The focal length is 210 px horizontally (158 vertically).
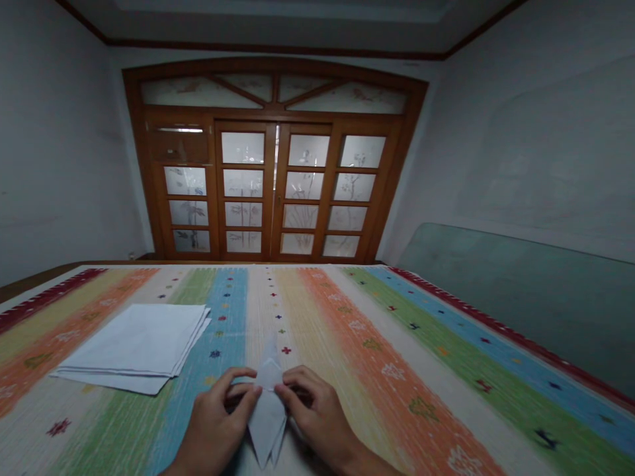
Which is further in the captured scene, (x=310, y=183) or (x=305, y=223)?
(x=305, y=223)

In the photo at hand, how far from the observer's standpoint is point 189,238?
2.149 metres

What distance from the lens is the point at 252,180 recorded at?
79.80 inches

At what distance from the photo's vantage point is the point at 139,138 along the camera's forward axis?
64.20 inches

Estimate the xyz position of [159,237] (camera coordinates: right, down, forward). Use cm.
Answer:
(-179.8, -0.5, 204.5)

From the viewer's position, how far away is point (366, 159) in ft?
7.242

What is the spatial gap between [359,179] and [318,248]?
3.596ft

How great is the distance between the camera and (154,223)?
1.996m

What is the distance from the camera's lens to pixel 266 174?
6.794 ft

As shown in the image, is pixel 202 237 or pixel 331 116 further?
pixel 202 237

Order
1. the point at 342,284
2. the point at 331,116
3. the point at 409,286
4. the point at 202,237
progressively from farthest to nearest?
the point at 202,237, the point at 331,116, the point at 409,286, the point at 342,284

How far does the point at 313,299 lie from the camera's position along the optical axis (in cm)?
65.9

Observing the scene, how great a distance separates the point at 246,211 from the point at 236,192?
12.17 inches

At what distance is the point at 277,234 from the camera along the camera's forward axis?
94.69 inches

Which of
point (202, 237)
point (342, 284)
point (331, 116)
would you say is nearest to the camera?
point (342, 284)

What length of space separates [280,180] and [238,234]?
0.936 metres

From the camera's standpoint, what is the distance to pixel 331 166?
2.121 m

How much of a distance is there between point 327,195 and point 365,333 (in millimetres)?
1988

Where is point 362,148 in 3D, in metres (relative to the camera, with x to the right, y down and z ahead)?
(0.415, -1.126, 2.110)

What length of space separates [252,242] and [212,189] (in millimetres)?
922

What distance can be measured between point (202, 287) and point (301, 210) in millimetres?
1852

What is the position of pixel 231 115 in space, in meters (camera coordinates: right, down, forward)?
(-0.744, -1.431, 1.697)
